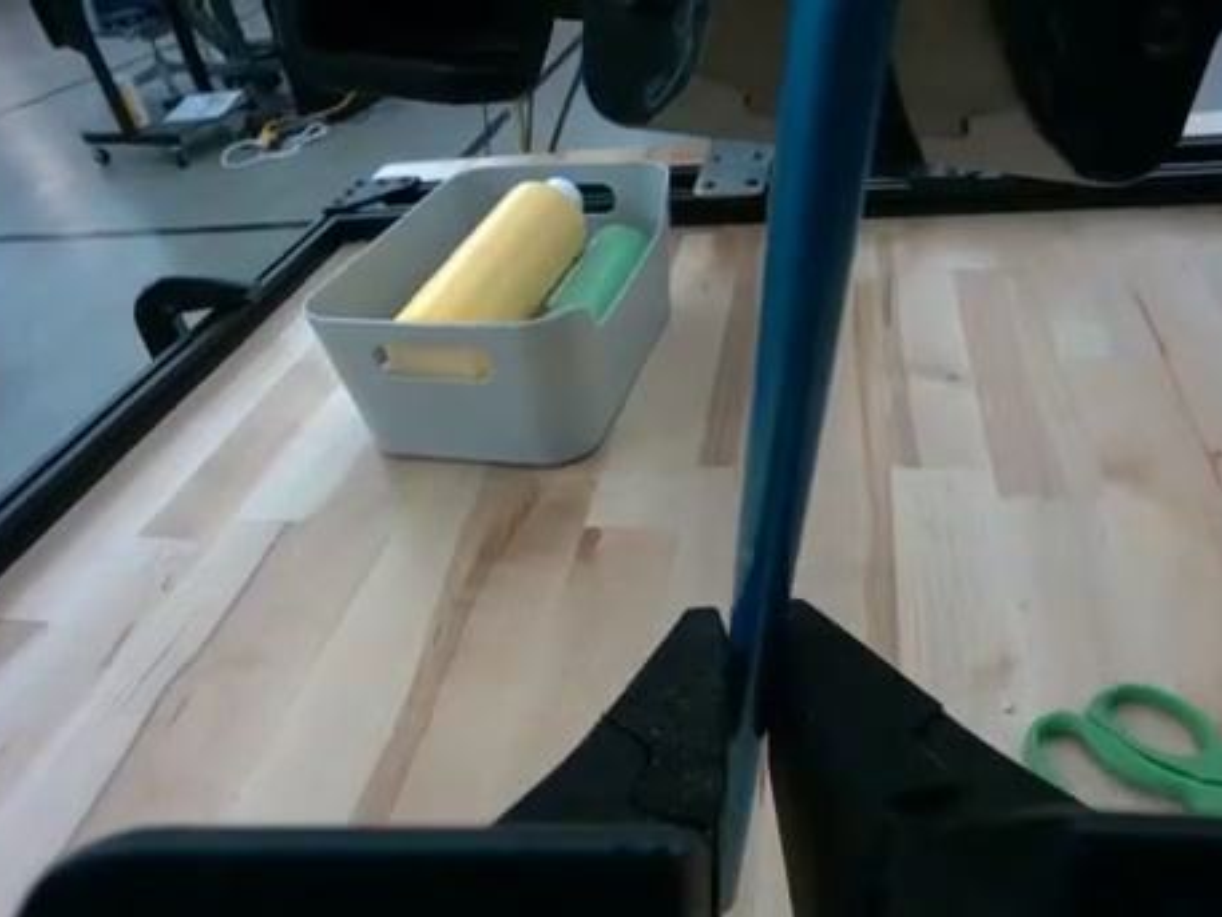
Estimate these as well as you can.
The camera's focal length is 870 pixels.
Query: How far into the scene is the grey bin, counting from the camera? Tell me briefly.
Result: Estimated at 39.3 cm.
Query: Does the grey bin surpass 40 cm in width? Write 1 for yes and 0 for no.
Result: 0
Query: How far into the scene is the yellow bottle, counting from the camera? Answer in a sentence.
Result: I'd say 41.7 cm.
